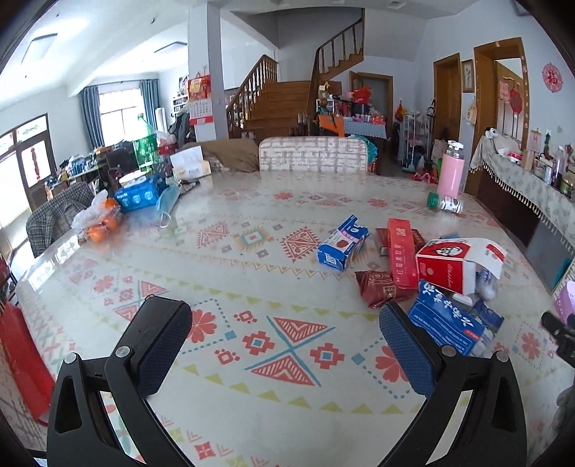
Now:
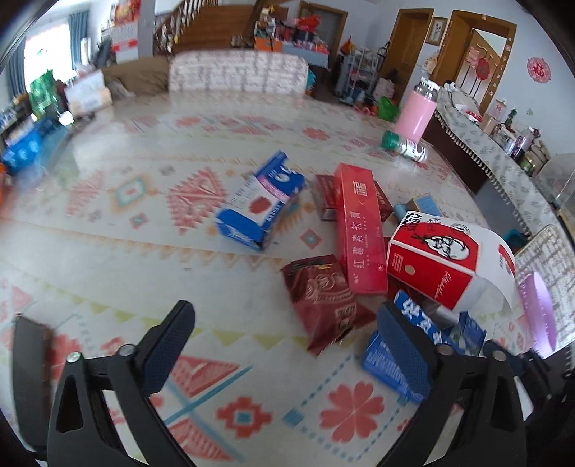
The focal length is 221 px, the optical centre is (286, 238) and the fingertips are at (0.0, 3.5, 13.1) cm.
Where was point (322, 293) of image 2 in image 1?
[376, 280]
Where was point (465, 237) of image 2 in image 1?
[462, 245]
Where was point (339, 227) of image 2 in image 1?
[389, 256]
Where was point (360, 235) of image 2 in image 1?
[400, 257]
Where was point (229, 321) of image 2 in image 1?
[323, 304]
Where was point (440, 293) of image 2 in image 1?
[451, 281]
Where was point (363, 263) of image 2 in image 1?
[402, 272]
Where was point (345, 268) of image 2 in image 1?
[392, 275]
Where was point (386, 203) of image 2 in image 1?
[422, 242]
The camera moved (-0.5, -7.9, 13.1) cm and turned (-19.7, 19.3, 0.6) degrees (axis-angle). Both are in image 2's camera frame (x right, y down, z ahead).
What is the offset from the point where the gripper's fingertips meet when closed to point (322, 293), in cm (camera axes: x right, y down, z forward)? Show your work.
In image 1: (376, 280)
Lens distortion: small
With the camera's turn undone = (376, 280) rotated by (19.7, -19.3, -0.6) degrees = (296, 202)
Disparity in y = 202 − 293 = -91 px
Pixels from centre = 202 − 238 = -36 px
Depth = (focal length × move down − pixels from centre × move ahead) ÷ disparity = (221 × (-7.9) − (-36) × 13.1) ÷ (-91) = (-1745.9 − (-471.6)) ÷ (-91) = -1274.3 ÷ (-91) = 14.0 cm
Right of the camera = (x − centre x) × depth ÷ focal length = (322 − 286) × 14.0 ÷ 221 = 2.3 cm
Down from the camera = (y − centre y) × depth ÷ focal length = (293 − 238) × 14.0 ÷ 221 = 3.5 cm
From the fingertips = (right, down, depth) − fingertips = (2.3, 3.5, 14.0) − (0.0, 3.5, 13.1) = (2.3, 0.0, 0.9) cm
Between the fingers? maybe
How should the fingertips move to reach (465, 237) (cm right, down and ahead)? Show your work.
In image 1: (462, 245)
Lens distortion: too large to triangulate
Depth by eye ≈ 13.7 cm
Right of the camera ≈ 14.7 cm
Down from the camera ≈ -0.1 cm
From the fingertips = (right, down, depth) − fingertips = (14.7, -0.1, 13.7) − (0.0, 3.5, 13.1) = (14.7, -3.6, 0.6) cm
Between the fingers? no
